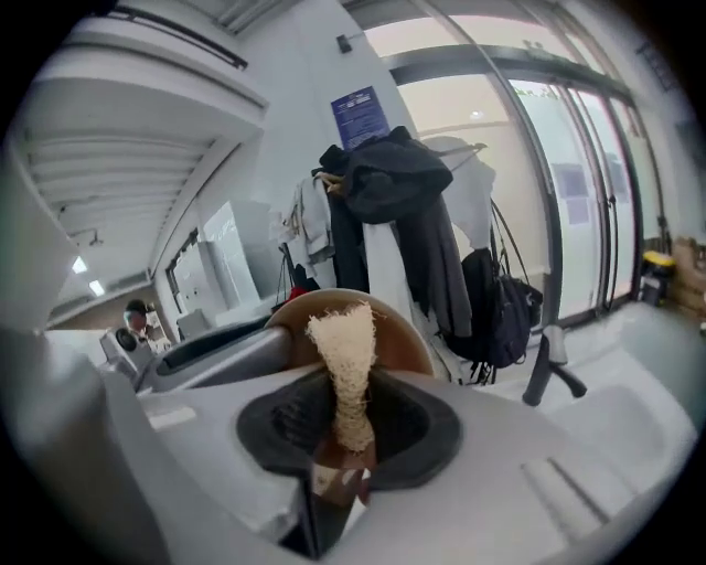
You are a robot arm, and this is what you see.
1. If I'm looking through this camera, how far away is the point at (275,251) (centimeters)?
115.4cm
2. Compute the depth of the point at (233,235) in camera coordinates. Report lengths in centimeters.
89.1cm
3. Depth to the point at (354,274), please. Report lengths in centimeters.
64.0cm
4. Compute the depth of the point at (225,264) in camera coordinates. Report lengths in centimeters.
100.2cm
5. How far apart, point to point, are the point at (275,251) and the point at (279,149) (centimeters)?
80.5cm
6. am i right that the point at (389,210) is further from camera than the point at (287,185)
(yes/no)
no
